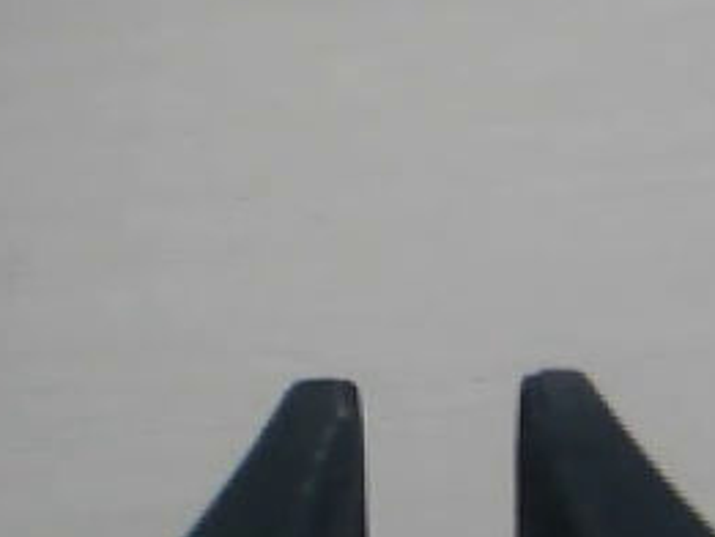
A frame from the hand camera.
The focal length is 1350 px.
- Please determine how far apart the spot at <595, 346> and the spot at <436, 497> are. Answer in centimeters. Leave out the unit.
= 6.6
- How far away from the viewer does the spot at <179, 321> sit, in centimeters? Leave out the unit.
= 40.1
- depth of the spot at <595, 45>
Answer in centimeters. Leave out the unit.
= 49.1
